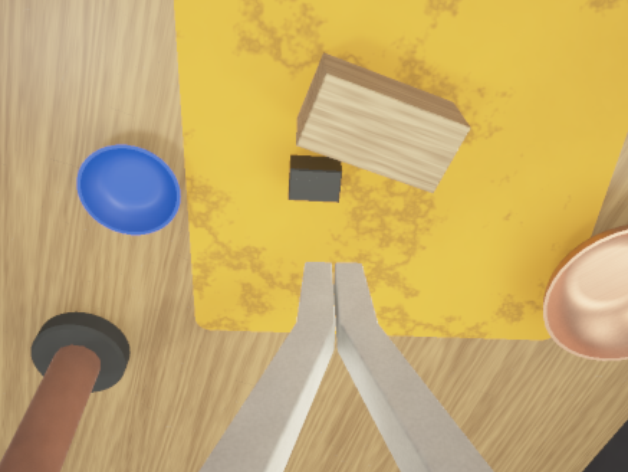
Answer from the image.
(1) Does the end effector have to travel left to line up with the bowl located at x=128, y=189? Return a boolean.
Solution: true
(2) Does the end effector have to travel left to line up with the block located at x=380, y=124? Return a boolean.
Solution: false
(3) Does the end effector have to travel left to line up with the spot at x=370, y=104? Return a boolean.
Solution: false
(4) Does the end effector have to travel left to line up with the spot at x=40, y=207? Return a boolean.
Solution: true
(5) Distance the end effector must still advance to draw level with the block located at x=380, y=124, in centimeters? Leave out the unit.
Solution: 22.5
